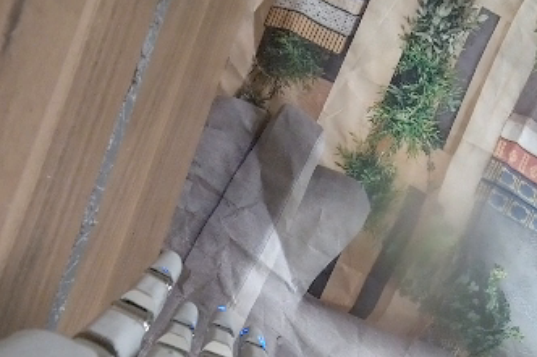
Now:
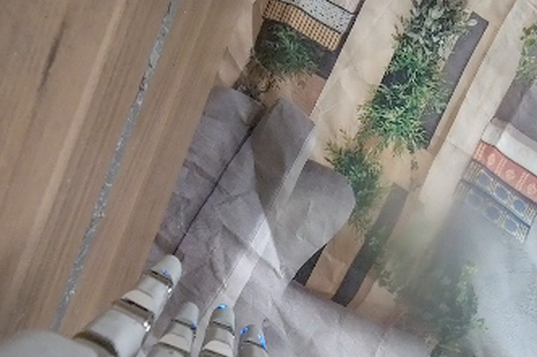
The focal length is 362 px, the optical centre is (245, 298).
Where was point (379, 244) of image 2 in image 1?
[397, 251]
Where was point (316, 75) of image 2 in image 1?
[322, 78]
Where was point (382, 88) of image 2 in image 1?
[392, 88]
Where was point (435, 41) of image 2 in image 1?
[445, 39]
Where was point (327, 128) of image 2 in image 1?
[336, 132]
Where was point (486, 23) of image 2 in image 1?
[497, 18]
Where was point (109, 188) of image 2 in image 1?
[101, 192]
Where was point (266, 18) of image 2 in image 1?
[267, 26]
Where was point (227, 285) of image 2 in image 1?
[236, 301]
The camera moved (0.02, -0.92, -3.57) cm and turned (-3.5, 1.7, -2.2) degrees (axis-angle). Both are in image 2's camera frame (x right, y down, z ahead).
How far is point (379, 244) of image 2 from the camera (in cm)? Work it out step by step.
In image 1: (397, 251)
Lens distortion: small
With the camera's turn undone = (397, 251) rotated by (3.5, -1.7, 2.2) degrees = (388, 235)
Shift in x = 388 - 379 = 9 px, too small to triangulate
Estimated depth: about 55.0 cm
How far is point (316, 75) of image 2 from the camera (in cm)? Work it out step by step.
In image 1: (322, 78)
Lens distortion: small, but non-square pixels can throw off triangulation
Estimated depth: about 52.8 cm
